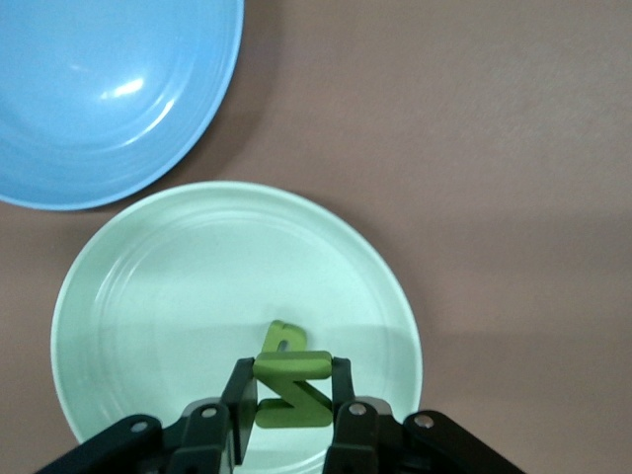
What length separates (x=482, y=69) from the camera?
0.20 metres

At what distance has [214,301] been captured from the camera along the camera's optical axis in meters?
0.22

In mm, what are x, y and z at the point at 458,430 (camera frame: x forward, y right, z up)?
(104, 39, -53)

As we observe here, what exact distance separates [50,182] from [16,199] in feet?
0.06

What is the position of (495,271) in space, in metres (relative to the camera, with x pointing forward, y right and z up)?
(0.210, 0.098, -0.018)

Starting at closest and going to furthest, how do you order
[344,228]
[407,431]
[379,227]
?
[407,431] → [344,228] → [379,227]

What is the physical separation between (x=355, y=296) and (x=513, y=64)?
14.6cm

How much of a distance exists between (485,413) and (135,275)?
218 mm

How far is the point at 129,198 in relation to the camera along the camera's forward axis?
8.60 inches

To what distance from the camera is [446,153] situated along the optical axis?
0.20m

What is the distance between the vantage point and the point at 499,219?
0.21m

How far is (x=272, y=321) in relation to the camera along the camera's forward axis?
21.9 centimetres

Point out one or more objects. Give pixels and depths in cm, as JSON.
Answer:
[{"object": "green letter", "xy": [289, 391], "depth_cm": 14.8}]

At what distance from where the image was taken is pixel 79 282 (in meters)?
0.20

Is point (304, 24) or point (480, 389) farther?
point (480, 389)

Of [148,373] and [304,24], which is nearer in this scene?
[304,24]

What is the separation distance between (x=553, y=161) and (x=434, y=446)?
0.551ft

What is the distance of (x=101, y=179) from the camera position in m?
0.20
